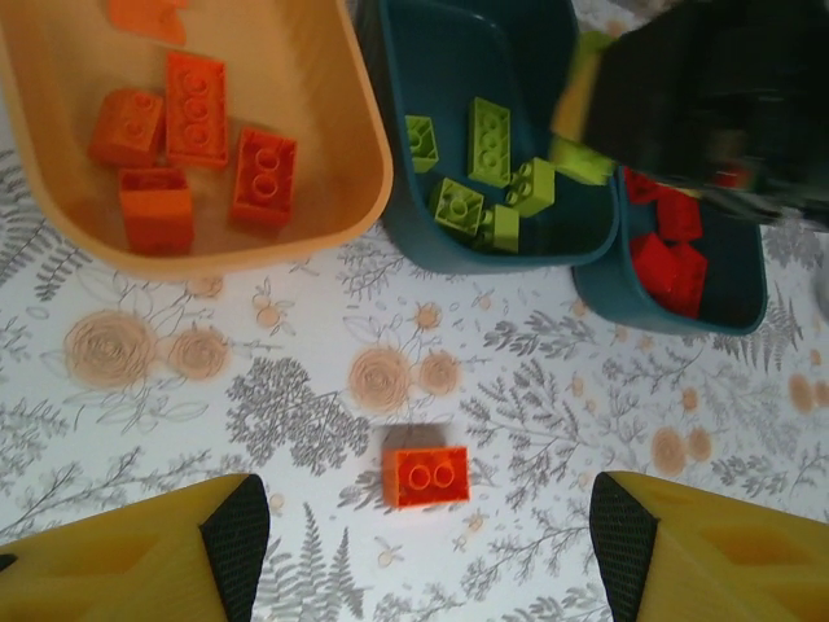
(1) If you nudge a selection box from the light green brick at column 531, row 195 to the orange brick at column 131, row 119 on this image using arrow keys, do you press left or right?
Options: right | left
Solution: left
(2) If the orange brick at column 131, row 119 were exchanged with the light green brick at column 531, row 195, would the orange brick at column 131, row 119 have to travel leftward in the camera's view?
Options: yes | no
Solution: no
